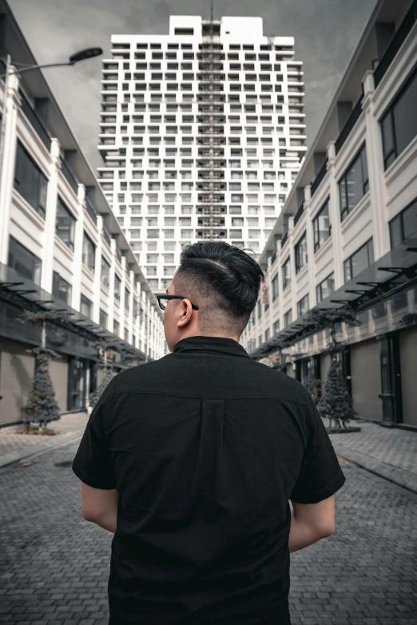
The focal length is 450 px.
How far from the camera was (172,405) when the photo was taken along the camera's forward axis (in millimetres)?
1346

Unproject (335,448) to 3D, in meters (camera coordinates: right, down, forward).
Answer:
(3.28, 3.52, 11.48)

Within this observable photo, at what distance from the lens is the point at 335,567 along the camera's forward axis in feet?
14.3

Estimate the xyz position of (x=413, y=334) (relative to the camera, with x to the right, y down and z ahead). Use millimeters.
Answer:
(6739, 709, 14641)

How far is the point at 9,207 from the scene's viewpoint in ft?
55.4

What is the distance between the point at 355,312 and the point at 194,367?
1853cm

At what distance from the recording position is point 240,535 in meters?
1.27

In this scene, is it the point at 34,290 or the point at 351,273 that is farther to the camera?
the point at 351,273

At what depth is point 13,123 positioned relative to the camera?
16.9 meters

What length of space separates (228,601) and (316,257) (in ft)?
88.7

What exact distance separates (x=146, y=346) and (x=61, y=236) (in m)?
35.6

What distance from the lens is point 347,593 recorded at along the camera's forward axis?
374 centimetres

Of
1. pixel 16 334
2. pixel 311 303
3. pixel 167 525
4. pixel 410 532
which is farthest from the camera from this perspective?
pixel 311 303

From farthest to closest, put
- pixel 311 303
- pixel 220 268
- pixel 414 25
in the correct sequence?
pixel 311 303
pixel 414 25
pixel 220 268

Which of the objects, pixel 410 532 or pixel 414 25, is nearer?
pixel 410 532

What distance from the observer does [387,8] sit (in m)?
16.7

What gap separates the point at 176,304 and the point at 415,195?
49.0ft

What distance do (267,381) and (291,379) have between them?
138 millimetres

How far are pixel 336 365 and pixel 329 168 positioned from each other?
12.1 meters

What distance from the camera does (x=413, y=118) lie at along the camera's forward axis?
1457cm

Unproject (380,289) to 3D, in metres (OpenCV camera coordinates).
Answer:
(6.49, -0.87, 16.78)

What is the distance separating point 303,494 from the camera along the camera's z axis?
60.1 inches

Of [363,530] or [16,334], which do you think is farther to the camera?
[16,334]
